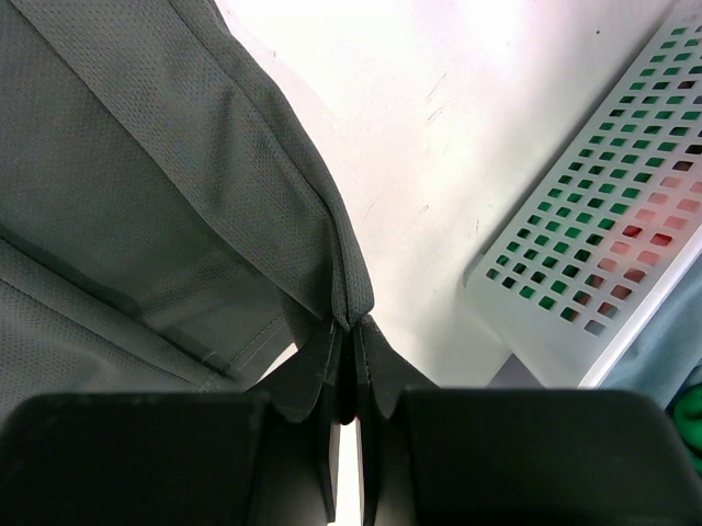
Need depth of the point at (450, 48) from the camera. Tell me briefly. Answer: Close to 19.3 cm.
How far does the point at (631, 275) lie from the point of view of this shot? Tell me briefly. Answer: Depth: 20.4 cm.
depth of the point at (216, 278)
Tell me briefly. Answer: Approximately 18.0 cm.
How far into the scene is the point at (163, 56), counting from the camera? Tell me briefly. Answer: Looks like 13.0 cm.
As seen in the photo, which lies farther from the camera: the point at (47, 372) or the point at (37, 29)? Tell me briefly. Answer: the point at (47, 372)
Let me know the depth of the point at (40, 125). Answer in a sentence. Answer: The point at (40, 125) sits about 12.3 cm away.
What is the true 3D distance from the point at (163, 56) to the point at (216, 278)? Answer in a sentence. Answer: It comes to 8.6 cm.
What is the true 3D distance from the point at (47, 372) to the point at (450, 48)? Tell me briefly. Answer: Straight line: 20.9 cm.
